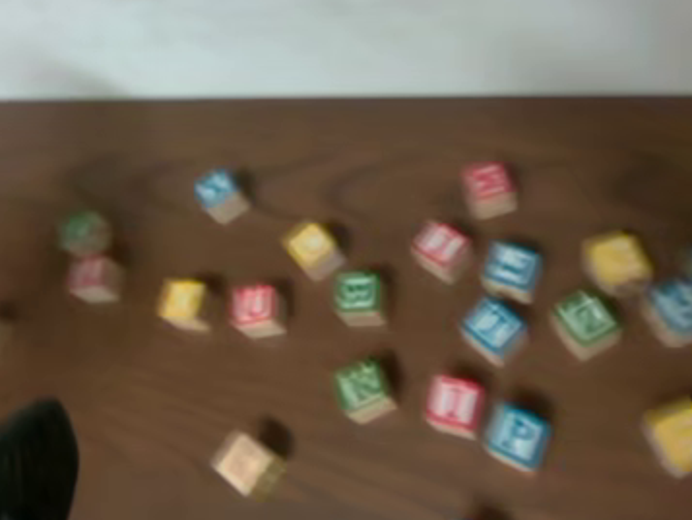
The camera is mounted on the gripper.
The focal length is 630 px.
Query: Determine if the yellow-faced cube at <675, 425> is positioned left of the end effector. Write 1 for yes and 0 for no.
Result: 0
Query: What lateral offset do the fingertips have to make up to be aligned with the green-faced cube at <365, 396>, in millimetres? Roughly is fine.
Result: 8 mm to the left
